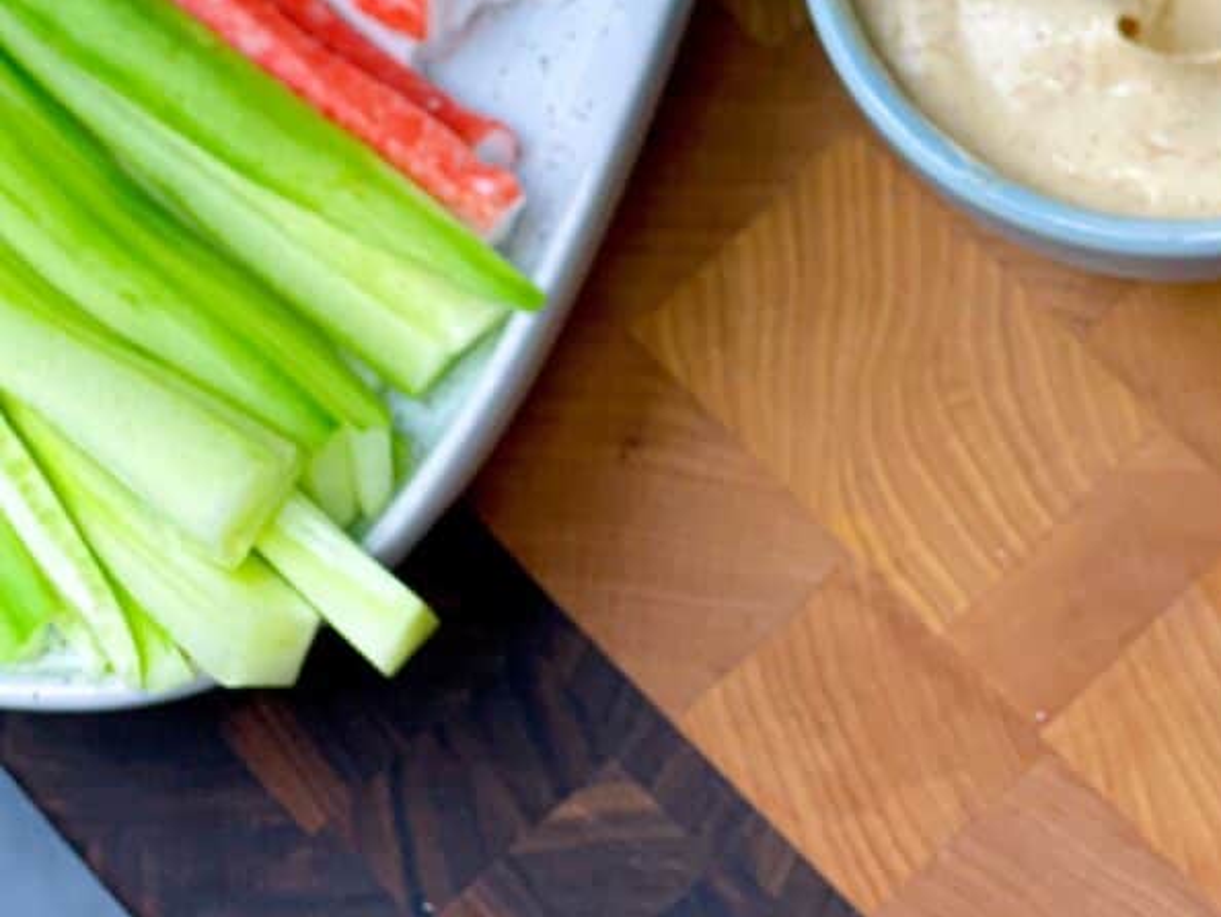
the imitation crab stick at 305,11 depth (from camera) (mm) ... 658
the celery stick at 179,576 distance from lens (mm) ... 622
